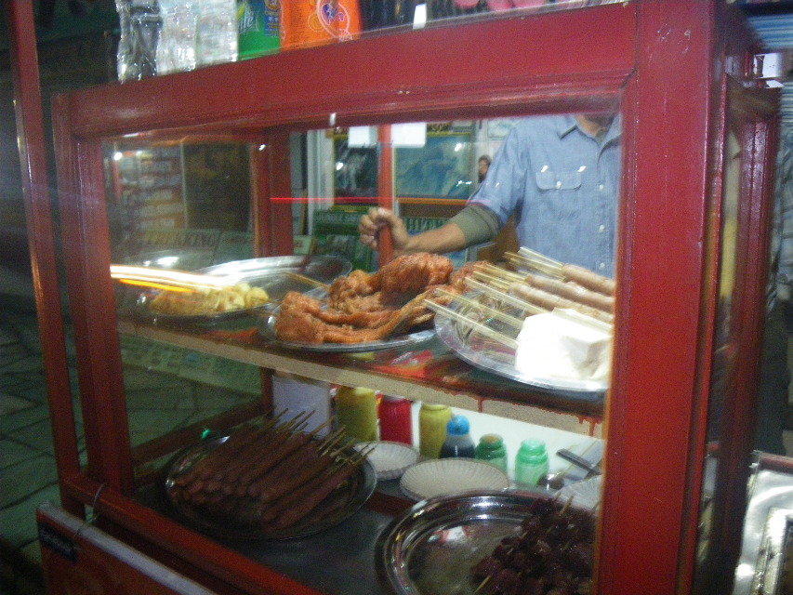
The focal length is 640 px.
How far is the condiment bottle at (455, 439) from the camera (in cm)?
114.6
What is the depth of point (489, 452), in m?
1.076
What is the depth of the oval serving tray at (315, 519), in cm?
116.4
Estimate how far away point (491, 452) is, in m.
1.076
